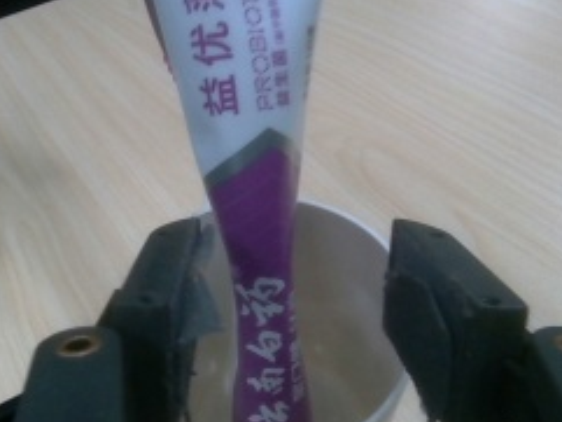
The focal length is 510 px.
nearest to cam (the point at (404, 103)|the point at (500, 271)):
the point at (500, 271)
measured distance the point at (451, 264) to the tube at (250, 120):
2.0 inches
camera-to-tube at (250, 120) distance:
4.2 inches
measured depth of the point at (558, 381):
2.4 inches
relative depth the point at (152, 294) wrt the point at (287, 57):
-1.3 inches
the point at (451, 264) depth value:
3.3 inches
